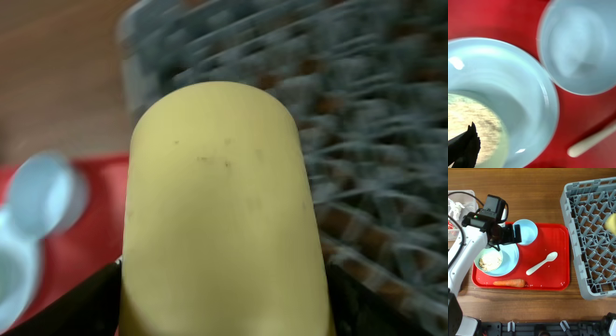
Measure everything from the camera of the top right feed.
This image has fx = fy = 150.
**Question:** Determine whether the pale blue plate at [495, 74] or the small pale blue bowl at [589, 44] is closer to the gripper's fingertip.
**Answer:** pale blue plate

**Question:** The white spoon at [612, 128] is to the right of the end effector, true? Write 1 for yes and 0 for no.
**Answer:** 1

**Question:** Along the tool's pointing axis, how far past the tip is the white spoon at [612, 128]? Answer in centimetres. Number only.
**Answer:** 13

